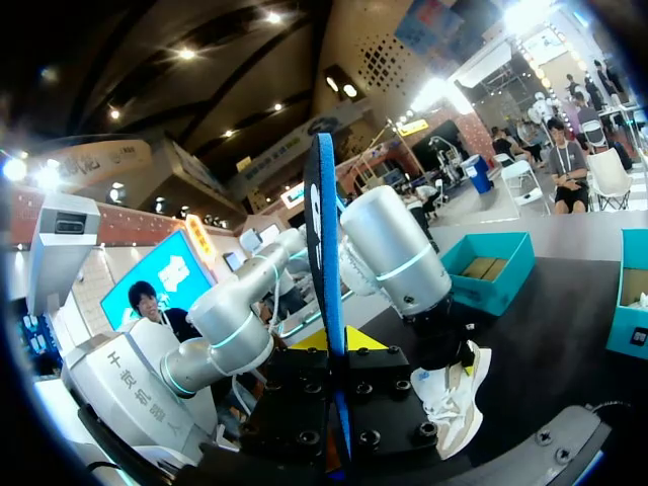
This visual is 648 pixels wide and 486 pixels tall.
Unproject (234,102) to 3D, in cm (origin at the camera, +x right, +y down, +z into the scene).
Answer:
(-272.2, -381.8, 410.6)

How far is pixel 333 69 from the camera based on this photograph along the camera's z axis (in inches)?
195.44

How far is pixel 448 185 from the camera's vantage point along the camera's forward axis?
5.688 meters

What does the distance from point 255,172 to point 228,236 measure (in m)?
2.269

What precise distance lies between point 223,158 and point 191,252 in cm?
599.6

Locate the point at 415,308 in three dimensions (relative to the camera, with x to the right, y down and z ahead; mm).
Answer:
(110, 85, 284)

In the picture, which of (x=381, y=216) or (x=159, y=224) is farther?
(x=159, y=224)

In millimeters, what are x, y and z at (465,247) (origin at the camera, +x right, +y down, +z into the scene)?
(601, -7, 888)

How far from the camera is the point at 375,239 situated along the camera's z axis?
0.924ft

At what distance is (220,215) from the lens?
602.9 cm

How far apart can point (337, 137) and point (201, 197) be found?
4585 millimetres

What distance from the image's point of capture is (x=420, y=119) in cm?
524.1

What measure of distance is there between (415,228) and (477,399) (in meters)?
0.461

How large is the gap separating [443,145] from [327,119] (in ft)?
12.287

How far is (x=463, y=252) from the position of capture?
2.908 feet

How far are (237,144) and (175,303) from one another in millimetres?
6193

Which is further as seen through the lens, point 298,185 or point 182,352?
point 298,185

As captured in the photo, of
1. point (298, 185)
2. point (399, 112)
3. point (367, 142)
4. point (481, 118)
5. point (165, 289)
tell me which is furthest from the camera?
point (298, 185)

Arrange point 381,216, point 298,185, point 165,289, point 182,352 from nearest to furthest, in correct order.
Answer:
point 381,216
point 182,352
point 165,289
point 298,185

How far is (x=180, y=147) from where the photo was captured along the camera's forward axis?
13.249ft

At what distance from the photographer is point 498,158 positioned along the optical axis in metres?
3.008

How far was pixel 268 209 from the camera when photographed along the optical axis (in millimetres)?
6687
